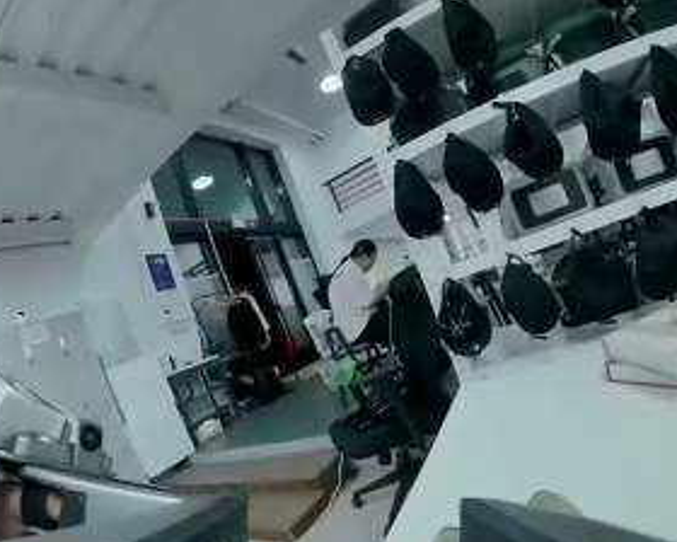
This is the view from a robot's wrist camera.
Q1. which one is more distant the spot at pixel (508, 431) or the spot at pixel (194, 427)
Use a full sentence.
A1. Between the spot at pixel (508, 431) and the spot at pixel (194, 427), the more distant from the lens is the spot at pixel (194, 427).

Q2. Let me know the depth of the spot at pixel (361, 325). Use a full sentence.
A2. The spot at pixel (361, 325) appears at a camera distance of 2.46 m.

Q3. Tell me how far into the scene the spot at pixel (434, 407) sits, measured from the camera. Use a full sentence.
A3. In camera coordinates, the spot at pixel (434, 407) has a depth of 1.54 m.

Q4. Is the spot at pixel (37, 206) more than 5 m from where the picture was taken? (yes/no)
A4. no

Q5. Is the spot at pixel (351, 523) nearer the camera than the spot at pixel (194, 359) is? (yes/no)
A5. yes

Q6. Based on this photo, what's the distance between the spot at pixel (361, 325) and the spot at pixel (434, 407)? Use a full sentence.
A6. A straight line from the spot at pixel (361, 325) to the spot at pixel (434, 407) would be 0.99 m long.

Q7. Report the point-to-point distance between the spot at pixel (194, 359) and the spot at pixel (37, 206). Use a full sentence.
A7. Going straight from the spot at pixel (194, 359) to the spot at pixel (37, 206) covers 2.05 m.

